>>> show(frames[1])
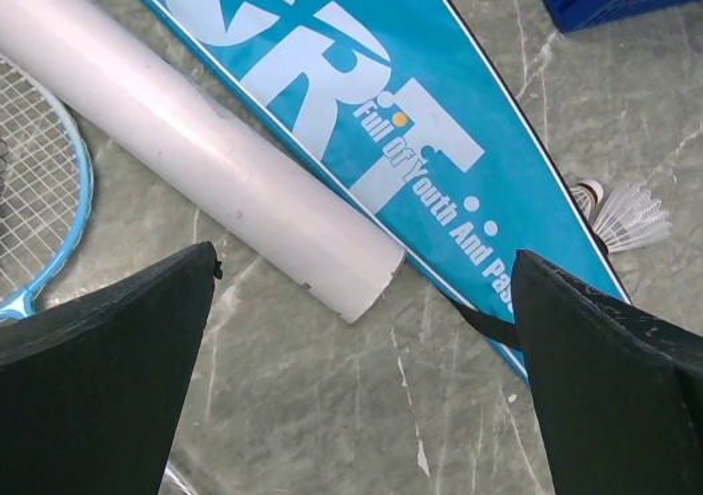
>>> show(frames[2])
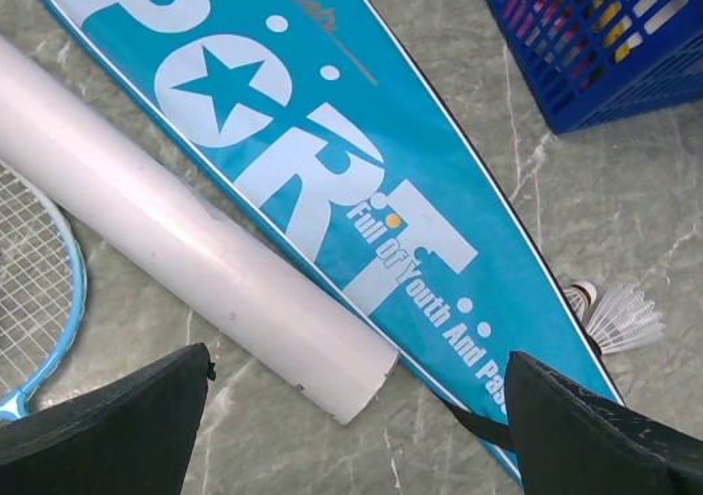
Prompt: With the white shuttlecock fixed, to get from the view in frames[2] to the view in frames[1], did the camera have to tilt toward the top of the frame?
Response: no

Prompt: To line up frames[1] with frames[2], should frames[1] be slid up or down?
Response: down

